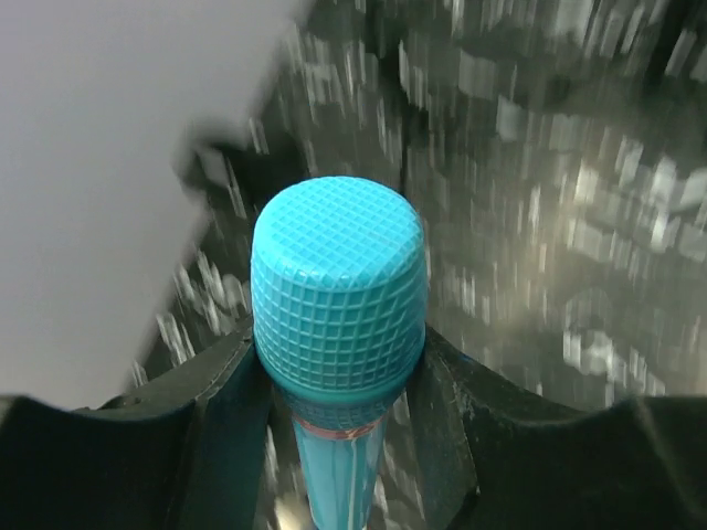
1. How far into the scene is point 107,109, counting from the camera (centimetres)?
The camera is 48.7 centimetres from point 107,109.
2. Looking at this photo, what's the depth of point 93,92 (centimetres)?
Looks like 46.7 centimetres.
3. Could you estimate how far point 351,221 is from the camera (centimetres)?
9.0 centimetres.
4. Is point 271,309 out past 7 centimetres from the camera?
yes
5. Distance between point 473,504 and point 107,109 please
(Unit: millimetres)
I'd say 553 millimetres.
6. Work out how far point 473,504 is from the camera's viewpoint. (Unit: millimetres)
It's about 71 millimetres away.
